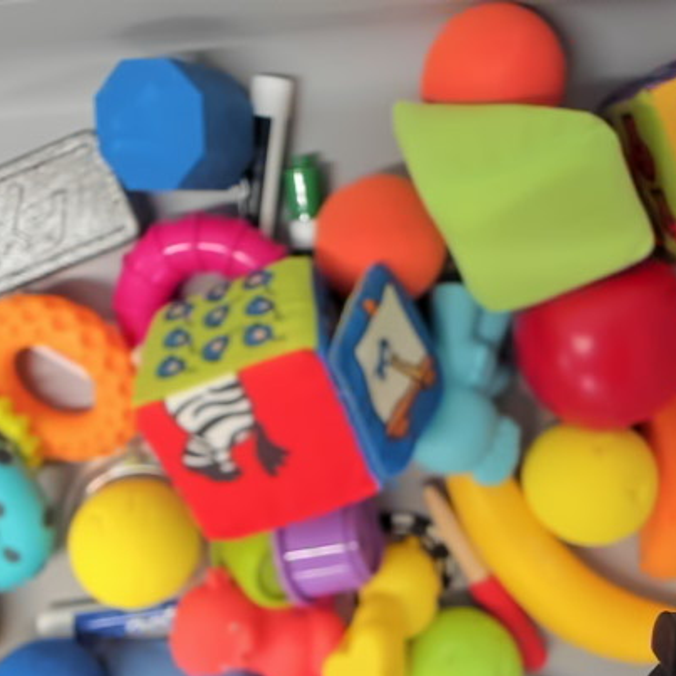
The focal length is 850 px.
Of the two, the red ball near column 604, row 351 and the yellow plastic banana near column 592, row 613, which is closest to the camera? The closer one is the red ball.
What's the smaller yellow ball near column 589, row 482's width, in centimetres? Somewhere near 6 cm.
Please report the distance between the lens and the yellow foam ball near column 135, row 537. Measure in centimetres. The camera is 39 cm from the yellow foam ball near column 135, row 537.
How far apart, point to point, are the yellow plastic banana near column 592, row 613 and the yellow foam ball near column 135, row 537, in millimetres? I get 232 mm.
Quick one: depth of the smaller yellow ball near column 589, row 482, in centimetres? Somewhere near 40 cm.
